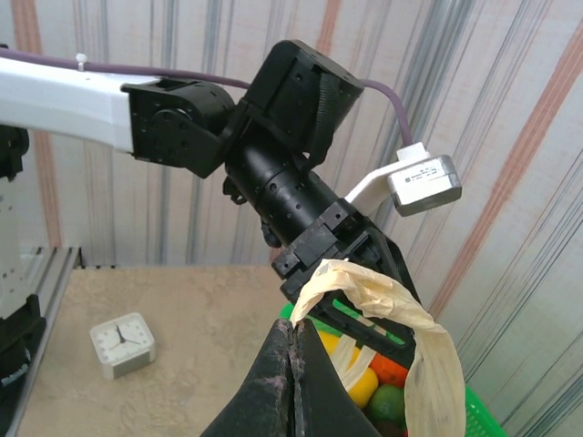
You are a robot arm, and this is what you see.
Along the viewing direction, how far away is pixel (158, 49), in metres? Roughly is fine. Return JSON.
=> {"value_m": 0.66}
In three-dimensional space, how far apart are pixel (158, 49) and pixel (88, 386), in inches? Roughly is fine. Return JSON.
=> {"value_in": 23}
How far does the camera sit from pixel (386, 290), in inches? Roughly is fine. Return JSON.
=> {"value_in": 4}
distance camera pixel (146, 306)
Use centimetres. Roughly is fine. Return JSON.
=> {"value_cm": 71}
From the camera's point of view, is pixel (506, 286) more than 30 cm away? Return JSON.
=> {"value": true}
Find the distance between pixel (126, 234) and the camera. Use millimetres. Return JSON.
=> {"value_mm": 830}
